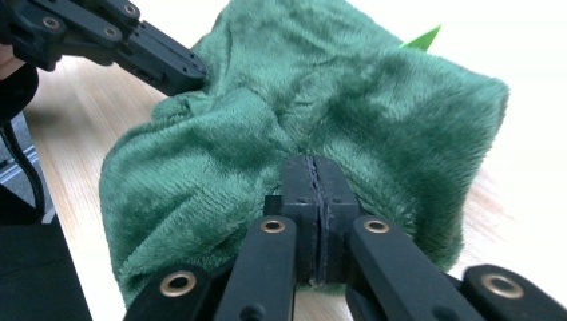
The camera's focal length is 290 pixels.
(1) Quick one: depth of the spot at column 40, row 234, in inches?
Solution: Approximately 7.6 in.
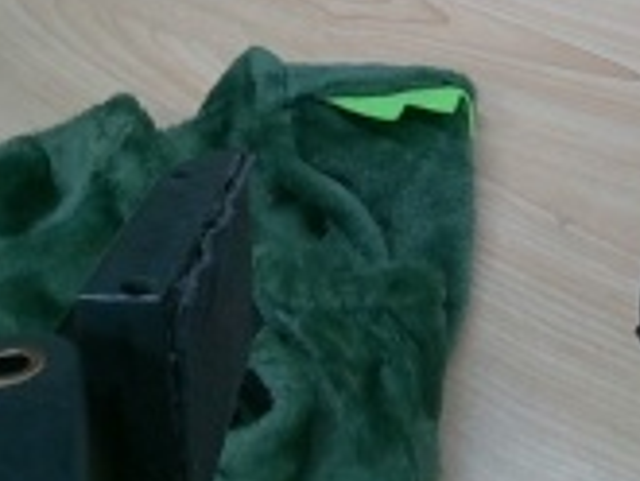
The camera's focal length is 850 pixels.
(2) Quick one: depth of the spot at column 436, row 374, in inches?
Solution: Approximately 7.5 in.
